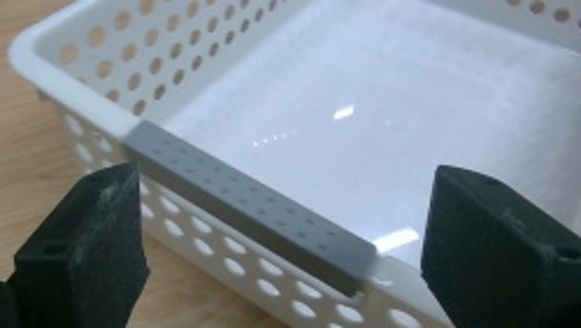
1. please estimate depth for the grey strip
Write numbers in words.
Five inches
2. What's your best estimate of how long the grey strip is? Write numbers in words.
Three inches
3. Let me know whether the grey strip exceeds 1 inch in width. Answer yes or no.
No
